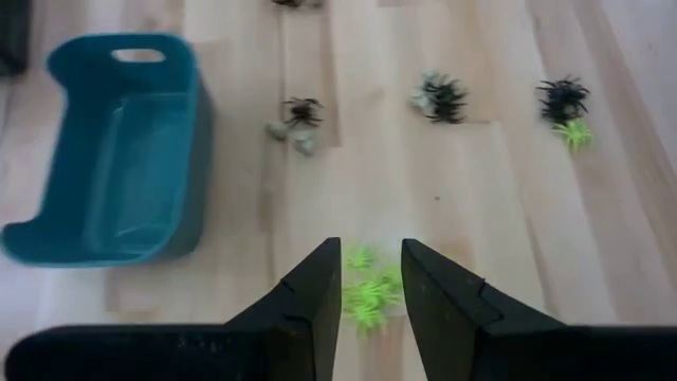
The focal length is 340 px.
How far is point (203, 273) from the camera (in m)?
0.241
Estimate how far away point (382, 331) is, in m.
0.229
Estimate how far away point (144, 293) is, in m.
0.237
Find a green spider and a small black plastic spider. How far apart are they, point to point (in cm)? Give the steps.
Green spider: at (574, 131), depth ≈ 26.7 cm
Small black plastic spider: at (304, 115), depth ≈ 27.4 cm
Offset across the image ≈ 21.4 cm
Depth offset = 27.4 - 26.7 = 0.7 cm
Distance = √(offset across the image² + depth offset²) = √(21.4² + 0.7²) = 21.4 cm
